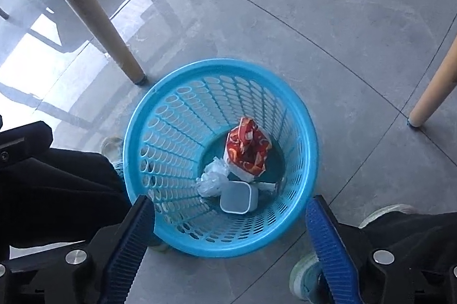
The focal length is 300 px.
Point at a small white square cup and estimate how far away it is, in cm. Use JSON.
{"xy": [238, 198], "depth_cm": 55.1}
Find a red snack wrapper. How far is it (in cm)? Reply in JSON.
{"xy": [247, 152], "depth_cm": 56.7}
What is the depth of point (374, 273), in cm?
7.2
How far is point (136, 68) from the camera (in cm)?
64.2
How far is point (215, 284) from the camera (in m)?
0.569
